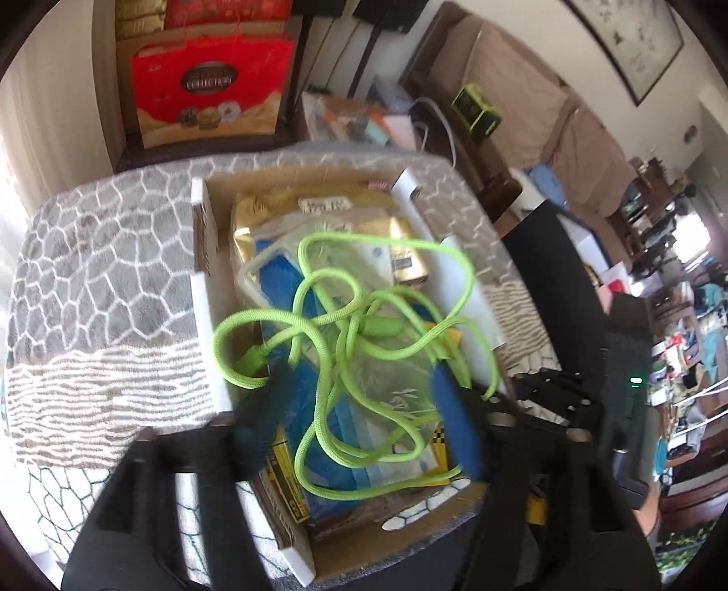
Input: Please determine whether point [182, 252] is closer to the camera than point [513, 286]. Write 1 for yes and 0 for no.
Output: 1
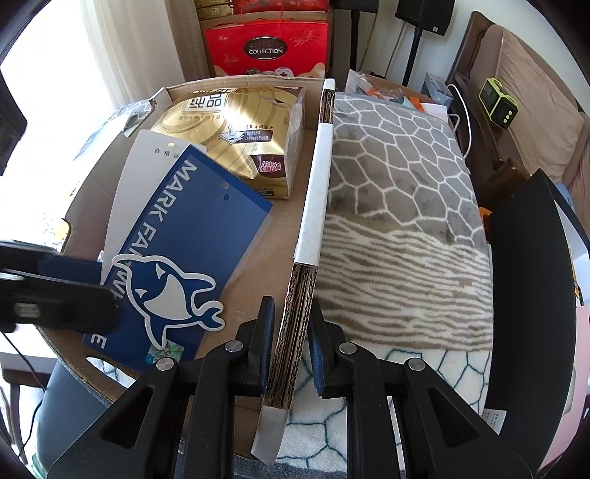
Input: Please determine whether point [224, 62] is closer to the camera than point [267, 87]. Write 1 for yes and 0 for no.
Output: 0
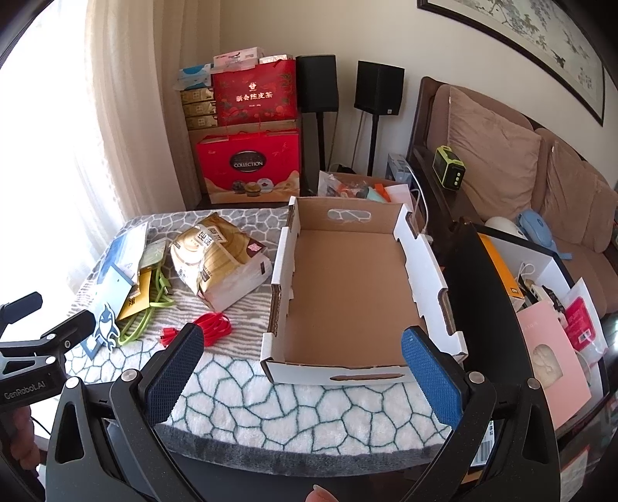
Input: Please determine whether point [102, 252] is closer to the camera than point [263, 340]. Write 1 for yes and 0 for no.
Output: 0
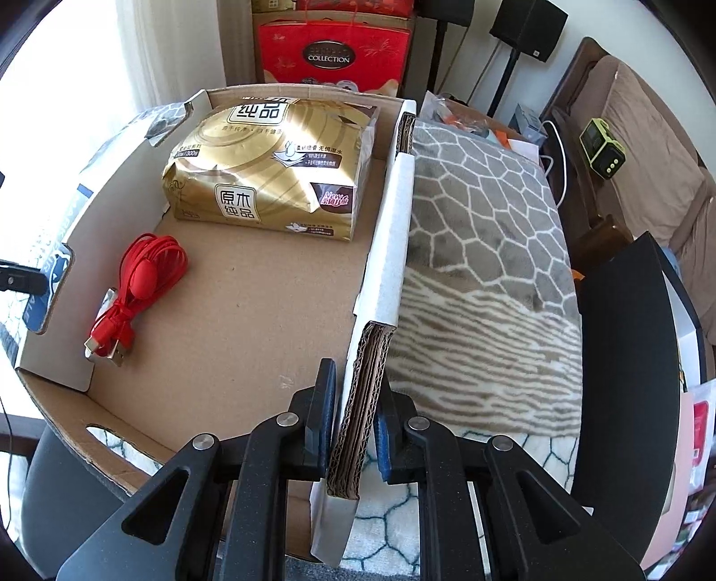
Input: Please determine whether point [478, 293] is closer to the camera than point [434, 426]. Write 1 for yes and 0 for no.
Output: 0
